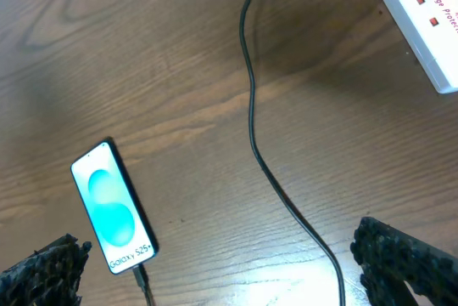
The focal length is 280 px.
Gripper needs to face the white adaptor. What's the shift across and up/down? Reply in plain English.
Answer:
7.5 inches to the right and 2.9 inches up in the gripper's own frame.
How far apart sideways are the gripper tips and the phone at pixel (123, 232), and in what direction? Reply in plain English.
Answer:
4.1 inches to the left, roughly.
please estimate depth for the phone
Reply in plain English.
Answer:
13.4 inches or so.
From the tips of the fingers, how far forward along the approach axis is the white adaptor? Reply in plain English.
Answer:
I'd say 7.0 inches.
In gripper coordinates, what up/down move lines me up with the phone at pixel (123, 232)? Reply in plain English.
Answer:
The gripper's vertical error to the phone at pixel (123, 232), expressed in its own frame, is 6.3 inches down.
